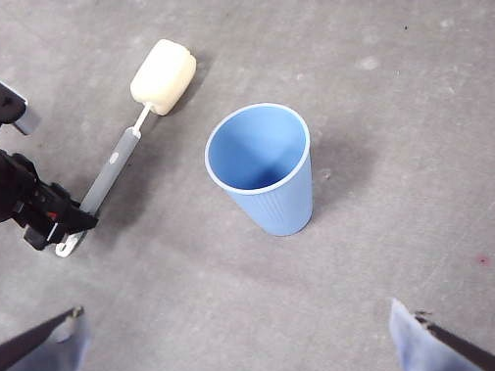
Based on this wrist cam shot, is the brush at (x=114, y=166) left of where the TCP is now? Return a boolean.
true
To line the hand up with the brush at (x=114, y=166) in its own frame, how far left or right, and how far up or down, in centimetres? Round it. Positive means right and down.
[-15, 4]
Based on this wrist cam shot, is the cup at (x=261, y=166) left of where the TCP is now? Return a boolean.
false
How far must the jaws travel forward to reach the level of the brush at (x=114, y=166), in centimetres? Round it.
38
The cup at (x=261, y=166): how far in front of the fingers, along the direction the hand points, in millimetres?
291
